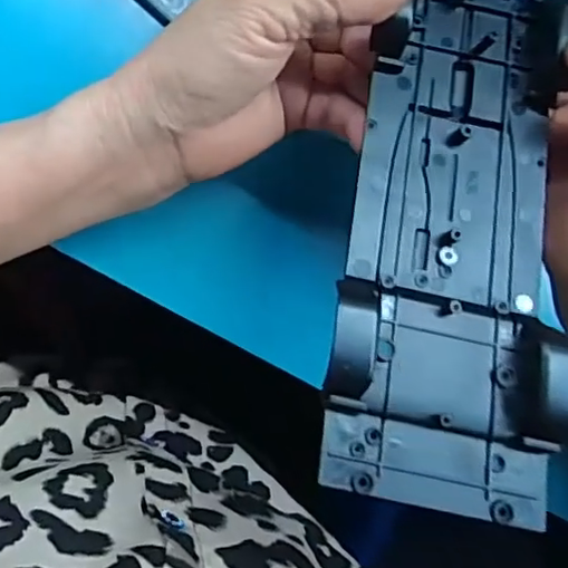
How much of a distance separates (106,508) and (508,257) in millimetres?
195

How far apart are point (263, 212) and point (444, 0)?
124mm

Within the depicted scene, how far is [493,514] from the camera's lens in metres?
0.222

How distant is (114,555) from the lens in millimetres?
268

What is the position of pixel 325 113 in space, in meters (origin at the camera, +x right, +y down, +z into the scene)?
(0.016, -0.071, 0.269)

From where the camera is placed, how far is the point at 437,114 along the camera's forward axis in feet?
0.824

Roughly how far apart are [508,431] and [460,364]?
0.97 inches

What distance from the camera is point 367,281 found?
23.2cm

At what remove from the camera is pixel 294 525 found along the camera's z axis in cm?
33.4

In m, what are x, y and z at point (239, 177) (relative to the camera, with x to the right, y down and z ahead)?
(-0.024, -0.054, 0.323)

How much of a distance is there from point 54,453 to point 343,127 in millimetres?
210

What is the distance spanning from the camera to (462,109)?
255mm

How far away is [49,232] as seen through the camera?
0.854ft

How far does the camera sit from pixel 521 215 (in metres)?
0.248

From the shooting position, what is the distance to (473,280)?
24.2 centimetres

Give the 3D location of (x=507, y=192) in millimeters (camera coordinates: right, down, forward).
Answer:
(78, -35, 249)

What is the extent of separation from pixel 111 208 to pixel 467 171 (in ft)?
0.453

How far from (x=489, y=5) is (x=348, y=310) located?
14.5 cm
